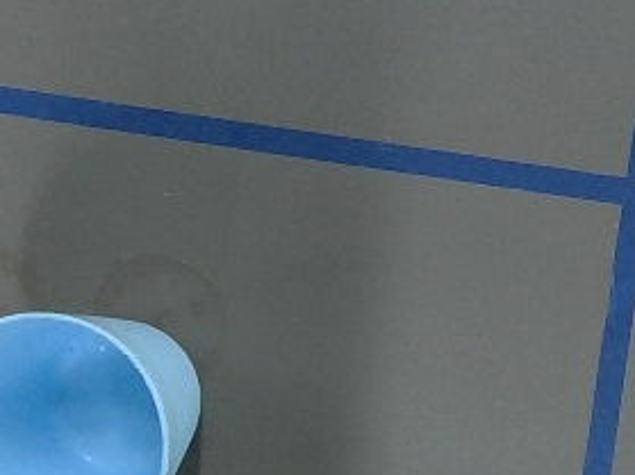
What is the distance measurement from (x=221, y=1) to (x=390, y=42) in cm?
6.4

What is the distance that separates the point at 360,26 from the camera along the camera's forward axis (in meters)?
0.379

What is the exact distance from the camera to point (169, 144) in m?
0.388

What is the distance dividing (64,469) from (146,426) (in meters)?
0.031

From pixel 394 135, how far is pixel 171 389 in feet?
0.386

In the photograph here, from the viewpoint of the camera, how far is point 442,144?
37.7 cm

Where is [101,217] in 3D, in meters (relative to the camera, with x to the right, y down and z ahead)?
(-0.078, -0.008, 0.391)

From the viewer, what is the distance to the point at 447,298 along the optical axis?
378 millimetres

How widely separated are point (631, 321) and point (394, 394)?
89 millimetres

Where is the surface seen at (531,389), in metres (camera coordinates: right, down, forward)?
(0.077, 0.055, 0.375)

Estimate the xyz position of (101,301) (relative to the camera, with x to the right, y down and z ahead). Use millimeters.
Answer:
(-78, 23, 392)

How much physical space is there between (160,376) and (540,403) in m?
0.136

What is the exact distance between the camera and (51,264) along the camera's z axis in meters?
0.394

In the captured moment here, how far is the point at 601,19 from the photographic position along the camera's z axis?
1.211ft

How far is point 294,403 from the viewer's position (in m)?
0.385

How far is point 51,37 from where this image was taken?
39.2cm

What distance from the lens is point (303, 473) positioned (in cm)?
38.5

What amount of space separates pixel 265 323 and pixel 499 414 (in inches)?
3.56
